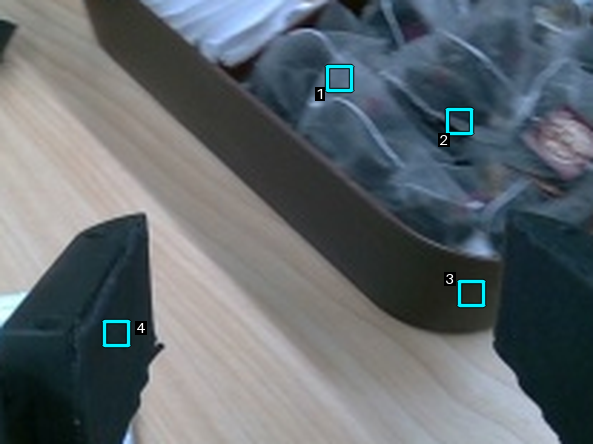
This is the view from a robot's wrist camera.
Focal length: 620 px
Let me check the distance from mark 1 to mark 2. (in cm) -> 4.4 cm
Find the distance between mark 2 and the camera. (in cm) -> 21.2 cm
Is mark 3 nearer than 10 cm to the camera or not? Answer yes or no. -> no
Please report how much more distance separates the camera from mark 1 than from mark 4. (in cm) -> 14.0 cm
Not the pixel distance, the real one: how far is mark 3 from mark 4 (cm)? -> 14.0 cm
